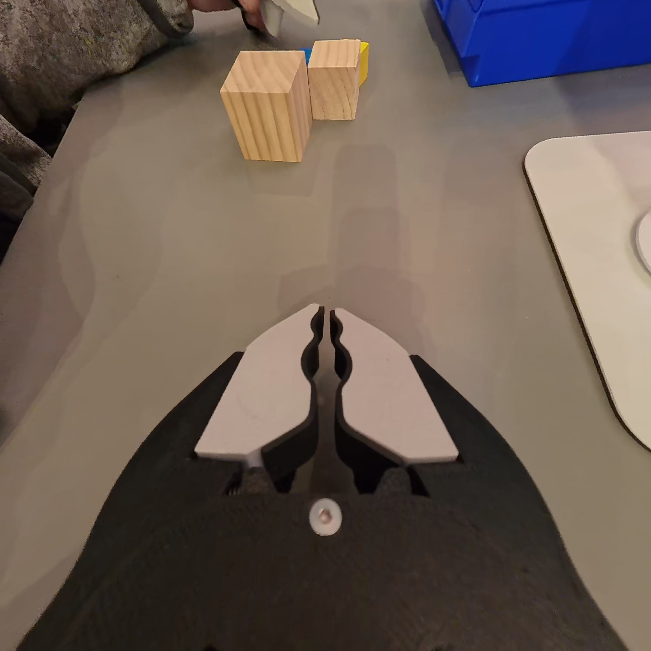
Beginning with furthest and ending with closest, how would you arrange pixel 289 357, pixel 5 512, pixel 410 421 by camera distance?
1. pixel 5 512
2. pixel 289 357
3. pixel 410 421

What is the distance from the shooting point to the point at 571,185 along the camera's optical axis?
19.2cm

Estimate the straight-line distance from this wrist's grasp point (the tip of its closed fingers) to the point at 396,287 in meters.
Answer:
0.06

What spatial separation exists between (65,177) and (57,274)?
110 mm

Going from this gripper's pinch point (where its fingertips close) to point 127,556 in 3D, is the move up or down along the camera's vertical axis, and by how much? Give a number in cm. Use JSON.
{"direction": "down", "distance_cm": 4.5}

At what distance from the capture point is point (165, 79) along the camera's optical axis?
0.967ft

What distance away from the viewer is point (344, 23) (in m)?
0.31

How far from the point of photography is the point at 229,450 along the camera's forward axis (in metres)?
0.07

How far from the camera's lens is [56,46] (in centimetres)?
26.5

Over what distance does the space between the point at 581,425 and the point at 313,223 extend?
7.84 inches

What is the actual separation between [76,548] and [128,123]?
0.35 meters

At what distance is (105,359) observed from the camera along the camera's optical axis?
0.576 feet

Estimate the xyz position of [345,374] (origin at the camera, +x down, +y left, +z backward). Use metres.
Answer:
(0.016, -0.007, -0.093)

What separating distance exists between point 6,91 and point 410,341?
0.45 m

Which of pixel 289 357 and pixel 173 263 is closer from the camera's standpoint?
pixel 289 357

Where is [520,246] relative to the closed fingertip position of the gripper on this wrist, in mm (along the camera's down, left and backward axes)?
(-45, -129, -36)

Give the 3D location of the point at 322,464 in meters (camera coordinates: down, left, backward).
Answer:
(0.073, 0.002, -0.142)

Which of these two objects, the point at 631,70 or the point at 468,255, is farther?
the point at 631,70

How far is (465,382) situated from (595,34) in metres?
0.29

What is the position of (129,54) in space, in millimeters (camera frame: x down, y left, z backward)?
(-289, 208, -291)

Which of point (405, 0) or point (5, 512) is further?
point (405, 0)

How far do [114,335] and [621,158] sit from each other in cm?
37.6

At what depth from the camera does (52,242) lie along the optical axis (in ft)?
0.72

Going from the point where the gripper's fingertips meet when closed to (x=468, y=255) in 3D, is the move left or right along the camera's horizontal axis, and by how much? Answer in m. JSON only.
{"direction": "right", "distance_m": 0.095}

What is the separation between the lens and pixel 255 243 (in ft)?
0.66

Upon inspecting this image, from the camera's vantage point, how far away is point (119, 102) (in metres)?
0.29

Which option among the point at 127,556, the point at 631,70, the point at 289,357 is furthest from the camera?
the point at 631,70
